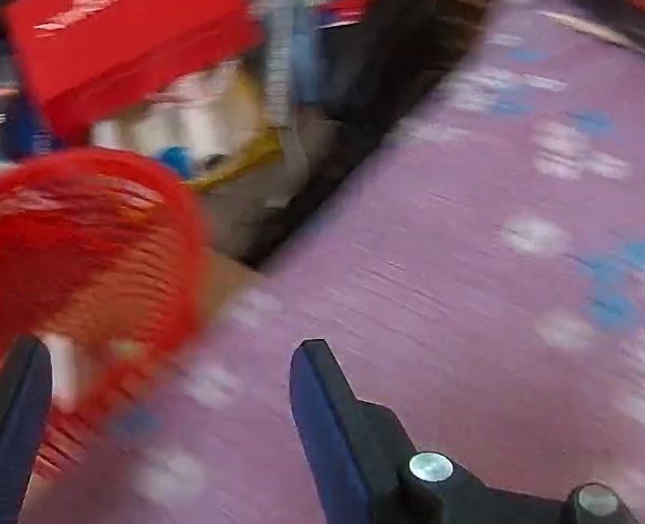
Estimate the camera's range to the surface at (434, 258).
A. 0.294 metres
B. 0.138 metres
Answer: A. 0.294 metres
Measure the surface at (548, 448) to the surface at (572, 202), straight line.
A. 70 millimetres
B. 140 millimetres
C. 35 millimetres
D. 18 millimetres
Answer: B. 140 millimetres
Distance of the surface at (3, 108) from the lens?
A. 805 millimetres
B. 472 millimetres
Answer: A. 805 millimetres
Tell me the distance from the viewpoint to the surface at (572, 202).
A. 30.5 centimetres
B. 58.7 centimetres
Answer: A. 30.5 centimetres
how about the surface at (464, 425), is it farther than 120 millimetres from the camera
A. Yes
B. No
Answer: A. Yes
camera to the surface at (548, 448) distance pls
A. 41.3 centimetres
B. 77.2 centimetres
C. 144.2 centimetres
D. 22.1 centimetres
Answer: D. 22.1 centimetres
